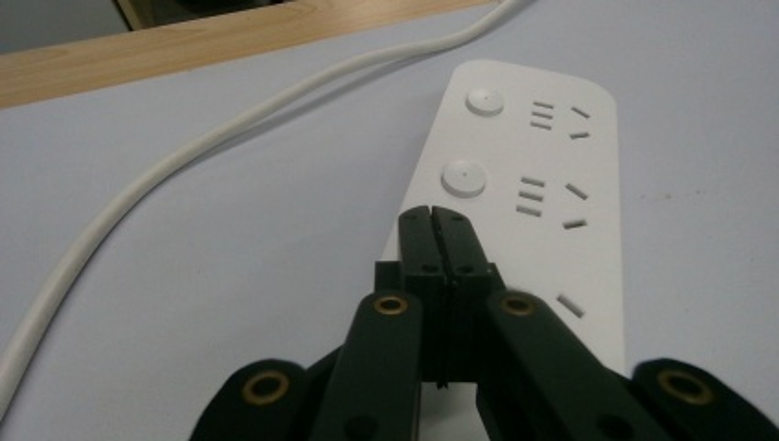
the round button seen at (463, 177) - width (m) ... 0.014
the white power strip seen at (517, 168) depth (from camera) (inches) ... 5.3
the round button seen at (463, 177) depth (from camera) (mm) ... 130
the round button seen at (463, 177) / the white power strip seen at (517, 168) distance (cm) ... 2.0
